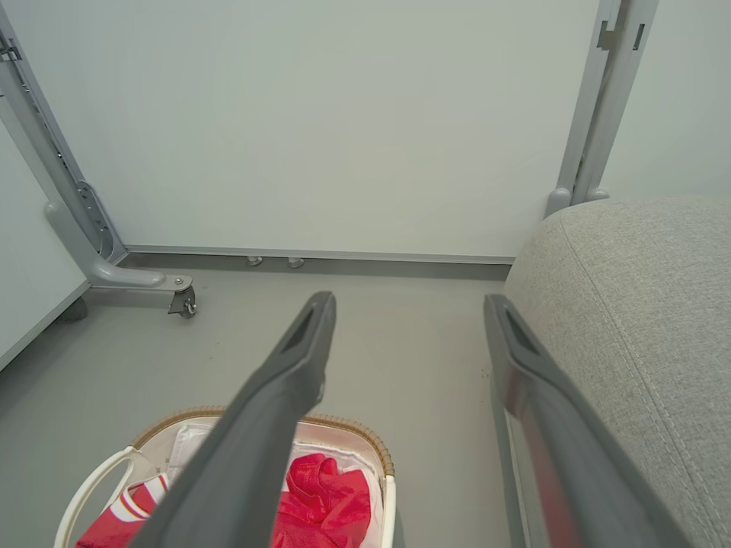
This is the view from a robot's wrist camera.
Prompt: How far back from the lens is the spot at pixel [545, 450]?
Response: 64 millimeters.

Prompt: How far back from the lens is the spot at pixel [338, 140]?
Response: 712 millimeters.

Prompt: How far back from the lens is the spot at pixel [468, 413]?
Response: 585 millimeters.

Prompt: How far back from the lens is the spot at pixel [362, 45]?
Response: 618 millimeters.

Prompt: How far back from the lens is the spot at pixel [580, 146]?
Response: 638 millimeters.

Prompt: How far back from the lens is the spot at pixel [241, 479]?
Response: 62 millimeters.

